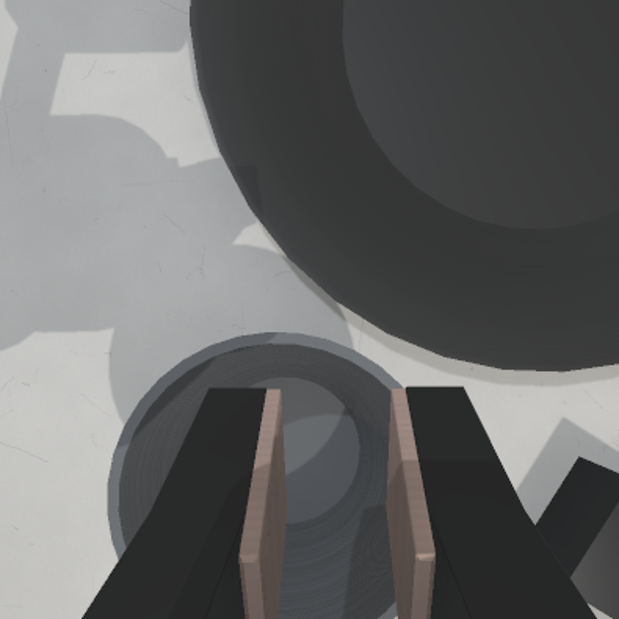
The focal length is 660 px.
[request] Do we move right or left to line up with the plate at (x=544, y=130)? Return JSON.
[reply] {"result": "right"}
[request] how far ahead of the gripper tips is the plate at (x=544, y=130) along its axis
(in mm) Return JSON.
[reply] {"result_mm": 192}
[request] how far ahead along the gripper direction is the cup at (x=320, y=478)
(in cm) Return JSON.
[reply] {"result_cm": 13}
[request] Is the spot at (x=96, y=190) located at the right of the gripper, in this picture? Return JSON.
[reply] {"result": false}
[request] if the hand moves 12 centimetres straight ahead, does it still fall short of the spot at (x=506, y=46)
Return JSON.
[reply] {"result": true}
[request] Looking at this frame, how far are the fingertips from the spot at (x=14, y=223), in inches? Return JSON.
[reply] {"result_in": 8}
